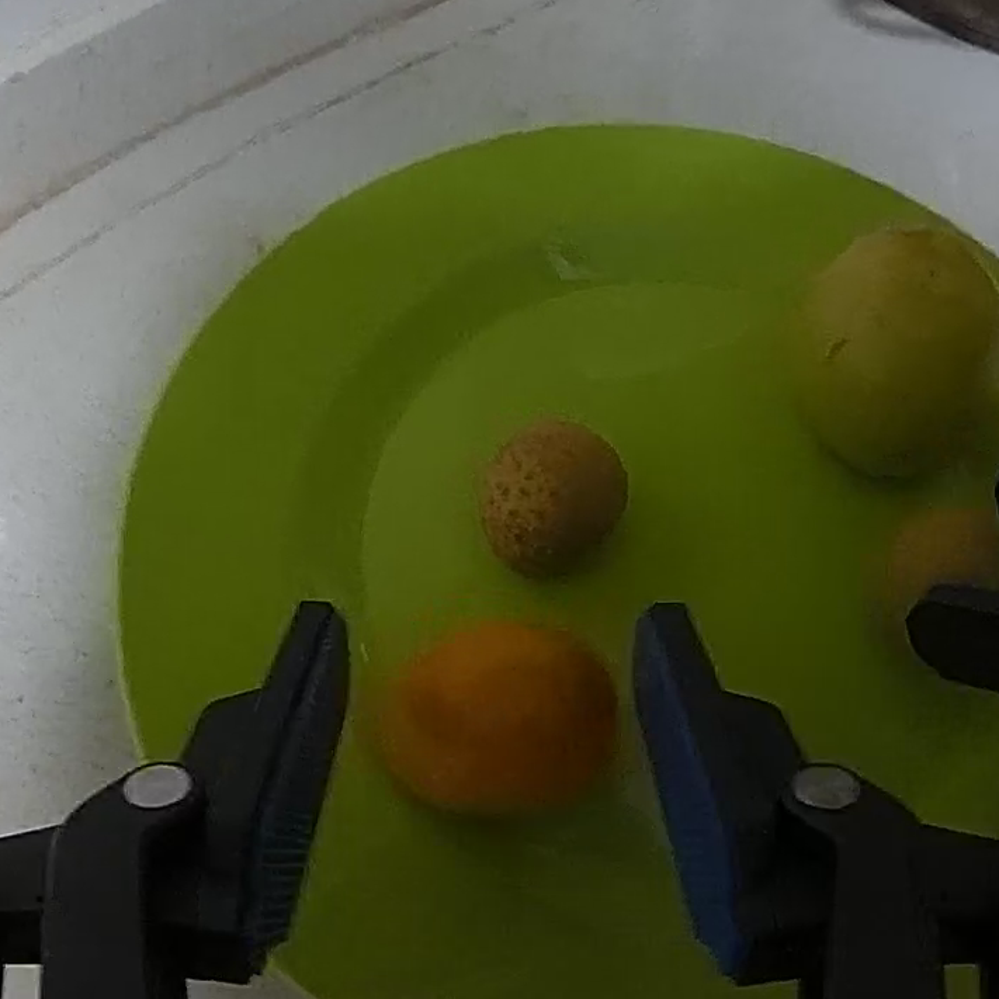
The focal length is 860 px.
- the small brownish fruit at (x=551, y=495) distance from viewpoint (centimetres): 15
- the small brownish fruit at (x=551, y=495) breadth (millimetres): 25
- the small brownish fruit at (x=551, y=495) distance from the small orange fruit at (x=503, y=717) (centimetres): 4
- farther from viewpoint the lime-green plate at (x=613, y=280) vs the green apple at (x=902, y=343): lime-green plate
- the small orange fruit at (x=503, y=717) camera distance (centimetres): 12
